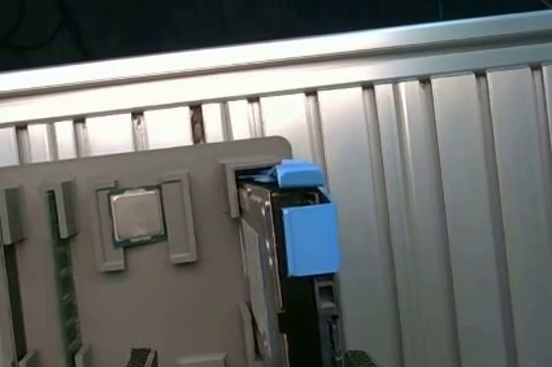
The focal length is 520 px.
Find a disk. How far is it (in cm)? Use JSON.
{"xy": [301, 300], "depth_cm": 19.6}
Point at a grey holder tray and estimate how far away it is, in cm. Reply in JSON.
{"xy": [203, 300], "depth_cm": 34.2}
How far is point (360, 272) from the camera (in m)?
0.353
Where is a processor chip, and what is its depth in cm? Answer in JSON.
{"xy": [138, 215], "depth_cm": 33.3}
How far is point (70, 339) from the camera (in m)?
0.326
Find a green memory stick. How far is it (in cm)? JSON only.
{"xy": [64, 292], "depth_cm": 32.1}
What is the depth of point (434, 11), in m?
1.180
